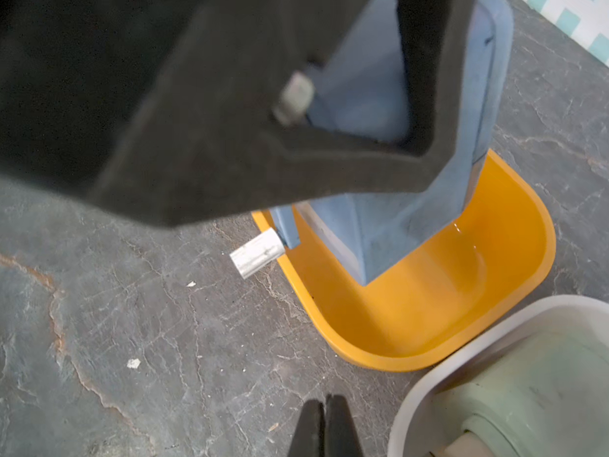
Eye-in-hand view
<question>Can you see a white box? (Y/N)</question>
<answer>Y</answer>
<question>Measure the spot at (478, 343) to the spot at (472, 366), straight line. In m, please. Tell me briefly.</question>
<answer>About 0.013 m apart.</answer>
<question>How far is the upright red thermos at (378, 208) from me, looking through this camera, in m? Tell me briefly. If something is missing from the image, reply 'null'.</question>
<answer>null</answer>
